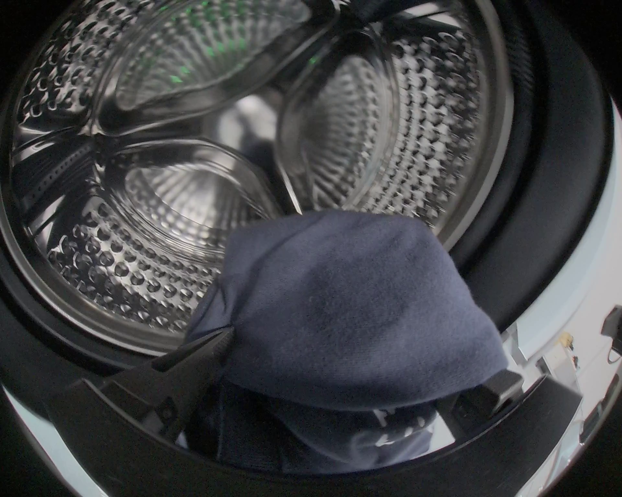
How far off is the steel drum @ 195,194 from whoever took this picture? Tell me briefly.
Approximately 22.3 centimetres.
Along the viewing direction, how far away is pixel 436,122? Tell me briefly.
17.3 centimetres or so.
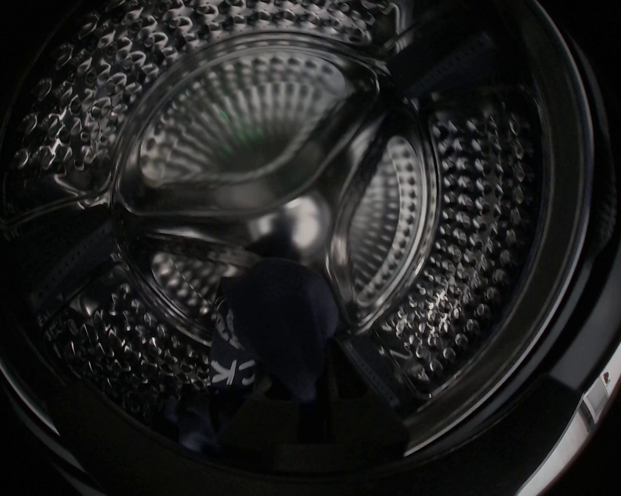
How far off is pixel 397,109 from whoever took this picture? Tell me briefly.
Approximately 18.1 centimetres.
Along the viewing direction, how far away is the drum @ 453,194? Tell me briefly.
20.7 centimetres or so.
